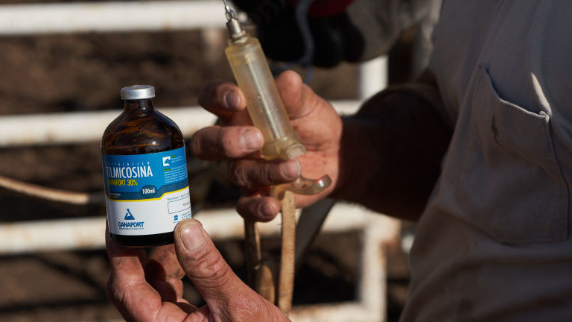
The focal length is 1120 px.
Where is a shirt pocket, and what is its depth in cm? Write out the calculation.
Pixel: (503, 169)
Edges: (473, 76), (531, 241)
Size in pixels = √((531 - 473)² + (241 - 76)²) = 175 px
Actual size ≈ 12.1 cm
Depth = focal length × actual size / size in pixels = 1120 × 12.1 / 175 = 77.4 cm
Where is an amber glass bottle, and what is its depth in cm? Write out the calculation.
Pixel: (144, 173)
Edges: (138, 85), (149, 247)
Size in pixels = √((149 - 138)² + (247 - 85)²) = 162 px
Actual size ≈ 10.0 cm
Depth = focal length × actual size / size in pixels = 1120 × 10.0 / 162 = 69.1 cm
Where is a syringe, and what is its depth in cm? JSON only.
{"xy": [265, 100], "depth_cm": 77.0}
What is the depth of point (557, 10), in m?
0.714
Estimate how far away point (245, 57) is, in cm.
74.9
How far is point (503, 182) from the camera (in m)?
0.777
